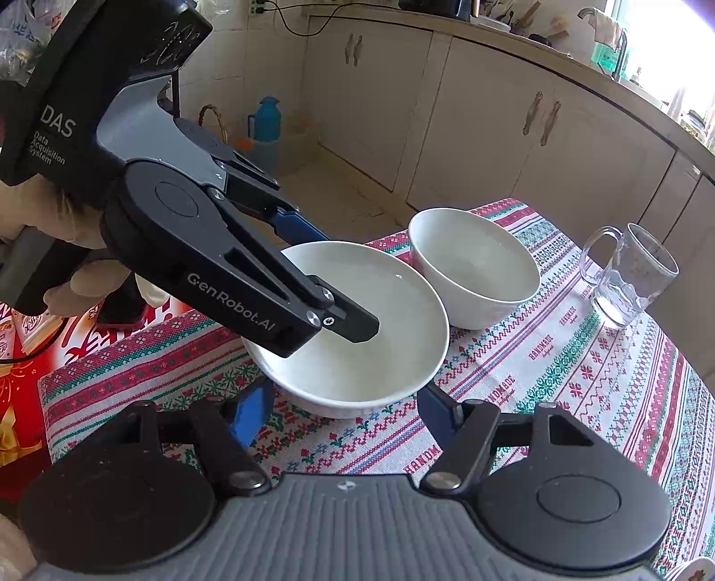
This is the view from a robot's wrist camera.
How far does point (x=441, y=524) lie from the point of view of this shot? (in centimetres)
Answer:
4.1 cm
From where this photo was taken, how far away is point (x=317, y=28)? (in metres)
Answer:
1.153 m
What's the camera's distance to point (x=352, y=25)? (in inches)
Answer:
39.9 in
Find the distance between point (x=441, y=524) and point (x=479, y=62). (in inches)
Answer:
43.7 in
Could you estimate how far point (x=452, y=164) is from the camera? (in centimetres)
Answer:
101.4 cm
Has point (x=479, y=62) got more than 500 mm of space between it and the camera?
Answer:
Yep
